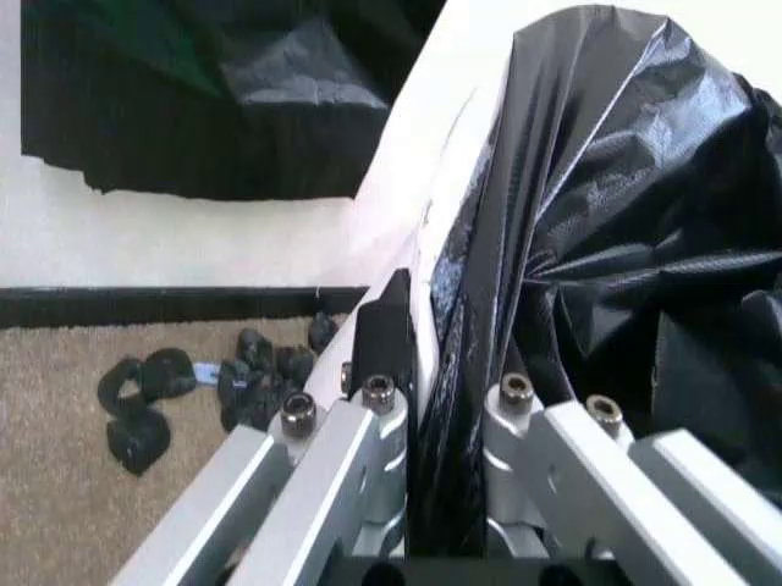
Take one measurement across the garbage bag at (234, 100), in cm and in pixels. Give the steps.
Actual span ~ 33.1 cm
Endpoints: (22, 100), (392, 100)
Span in pixels = 392 - 22 = 370 px
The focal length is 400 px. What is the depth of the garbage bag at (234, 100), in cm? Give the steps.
Distance from the camera = focal length * actual span / span in pixels = 400 * 33.1 / 370 = 35.8 cm
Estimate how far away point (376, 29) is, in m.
0.391
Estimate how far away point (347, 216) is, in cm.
60.2
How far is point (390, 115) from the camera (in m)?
0.476
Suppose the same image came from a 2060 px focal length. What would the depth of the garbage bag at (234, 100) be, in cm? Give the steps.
Distance from the camera = focal length * actual span / span in pixels = 2060 * 33.1 / 370 = 184.3 cm
